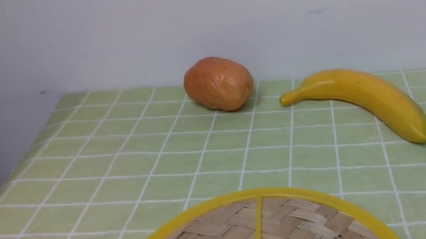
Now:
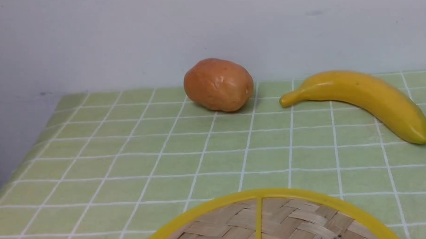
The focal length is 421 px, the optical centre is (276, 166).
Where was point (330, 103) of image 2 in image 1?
[330, 102]
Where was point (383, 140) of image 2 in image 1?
[383, 139]
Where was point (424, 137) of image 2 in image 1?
[425, 136]
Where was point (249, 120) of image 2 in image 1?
[249, 119]
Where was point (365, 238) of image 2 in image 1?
[365, 238]
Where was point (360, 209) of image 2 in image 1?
[361, 209]
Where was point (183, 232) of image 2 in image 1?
[183, 231]
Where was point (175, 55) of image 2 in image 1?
[175, 53]
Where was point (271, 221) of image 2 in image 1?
[271, 220]
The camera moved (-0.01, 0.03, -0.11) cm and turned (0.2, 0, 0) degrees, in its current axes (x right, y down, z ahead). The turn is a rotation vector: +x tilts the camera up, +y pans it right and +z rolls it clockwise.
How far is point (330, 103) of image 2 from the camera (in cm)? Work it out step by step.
In image 1: (330, 102)
Lens distortion: small
With the camera's turn undone = (330, 102) rotated by (-0.2, 0, 0) degrees = (330, 104)
Disparity in y = 104 - 103 = 1 px, too small to triangulate
Estimated depth ≈ 45.3 cm
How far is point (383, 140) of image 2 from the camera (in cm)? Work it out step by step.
In image 1: (383, 139)
Lens distortion: small
With the camera's turn undone = (383, 139) rotated by (-0.2, 0, 0) degrees = (383, 140)
Disparity in x = 383 - 383 = 0 px, too small to triangulate
Estimated depth ≈ 39.5 cm
